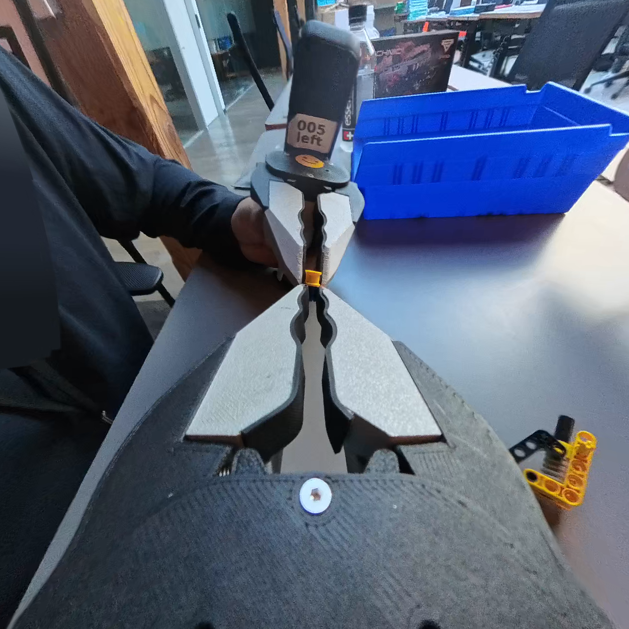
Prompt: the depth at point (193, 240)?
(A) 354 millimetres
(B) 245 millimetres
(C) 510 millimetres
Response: (A) 354 millimetres

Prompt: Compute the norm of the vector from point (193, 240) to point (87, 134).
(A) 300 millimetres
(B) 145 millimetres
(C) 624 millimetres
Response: (B) 145 millimetres

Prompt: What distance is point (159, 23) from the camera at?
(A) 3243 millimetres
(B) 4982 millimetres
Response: (A) 3243 millimetres

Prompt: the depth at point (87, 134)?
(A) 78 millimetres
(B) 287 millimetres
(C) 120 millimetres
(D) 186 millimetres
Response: (B) 287 millimetres

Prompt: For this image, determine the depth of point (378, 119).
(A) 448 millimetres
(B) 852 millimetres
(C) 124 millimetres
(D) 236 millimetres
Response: (A) 448 millimetres

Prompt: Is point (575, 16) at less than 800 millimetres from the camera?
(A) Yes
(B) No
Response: (B) No

